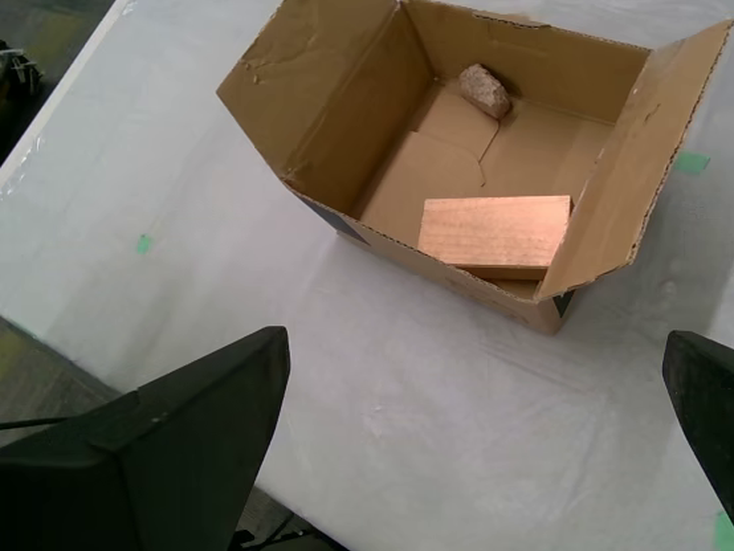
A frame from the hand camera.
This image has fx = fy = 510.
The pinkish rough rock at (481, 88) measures 1.2 inches across.
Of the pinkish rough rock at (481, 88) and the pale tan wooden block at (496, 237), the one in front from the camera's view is the pale tan wooden block.
